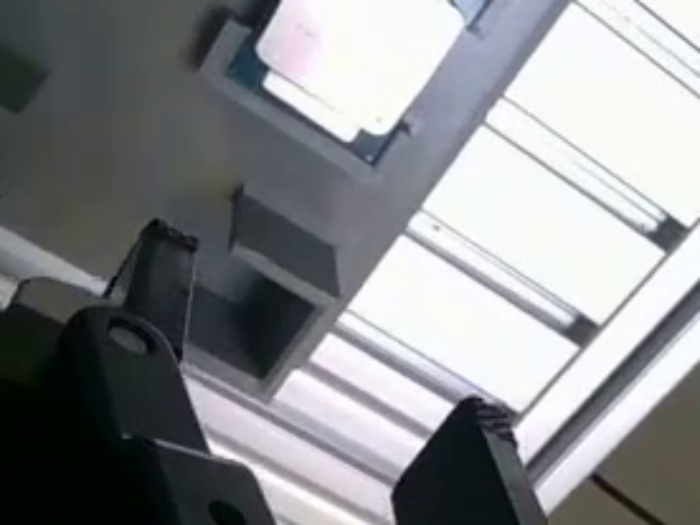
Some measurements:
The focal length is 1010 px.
Query: Which one is closer up, the point at (366, 333) or the point at (401, 92)?
Result: the point at (401, 92)
Query: What is the true 3D distance from the point at (150, 148) to the point at (470, 138) (centimetres)?
Result: 9.0 centimetres
Query: From the camera, how far is the point at (470, 138) (centimetres)?
Result: 29.1 centimetres
Query: Guess how far the point at (513, 285) is from the lens. Answer in centimetres.
Result: 32.0 centimetres
